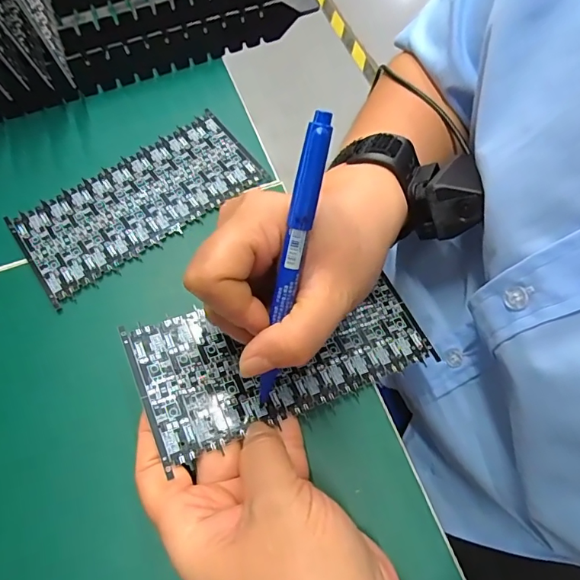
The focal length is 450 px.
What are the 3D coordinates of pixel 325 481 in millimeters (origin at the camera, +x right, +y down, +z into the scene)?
(19, 101, 236)

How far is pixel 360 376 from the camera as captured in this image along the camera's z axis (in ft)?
0.82

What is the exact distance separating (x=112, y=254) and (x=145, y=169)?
70 millimetres

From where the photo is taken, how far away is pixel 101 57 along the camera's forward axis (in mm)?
325

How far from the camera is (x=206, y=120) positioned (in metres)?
0.33

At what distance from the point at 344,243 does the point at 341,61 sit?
1400 millimetres

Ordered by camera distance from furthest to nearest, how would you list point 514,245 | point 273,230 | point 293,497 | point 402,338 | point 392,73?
point 392,73 > point 402,338 > point 514,245 > point 273,230 > point 293,497

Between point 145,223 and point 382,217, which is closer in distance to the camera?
point 382,217

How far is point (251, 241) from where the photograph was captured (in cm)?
18.7

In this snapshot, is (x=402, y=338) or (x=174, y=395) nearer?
(x=174, y=395)

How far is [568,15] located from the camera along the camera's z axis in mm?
196

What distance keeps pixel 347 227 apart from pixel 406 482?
0.447ft

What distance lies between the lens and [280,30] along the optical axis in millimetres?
365

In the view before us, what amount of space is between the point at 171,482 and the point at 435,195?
0.20 meters

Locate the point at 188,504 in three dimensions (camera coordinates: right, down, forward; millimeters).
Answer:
(-43, 91, 188)

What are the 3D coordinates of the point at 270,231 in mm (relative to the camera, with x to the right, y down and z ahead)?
(-9, -25, 191)

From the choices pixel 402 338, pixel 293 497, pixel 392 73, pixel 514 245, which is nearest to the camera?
pixel 293 497

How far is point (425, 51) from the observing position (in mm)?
325

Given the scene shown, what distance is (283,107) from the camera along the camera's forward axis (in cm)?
130.8

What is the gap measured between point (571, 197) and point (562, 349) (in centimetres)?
6.6

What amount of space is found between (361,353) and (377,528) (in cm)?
9.0

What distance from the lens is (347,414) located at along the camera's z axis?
25.1 centimetres

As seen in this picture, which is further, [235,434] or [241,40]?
[241,40]
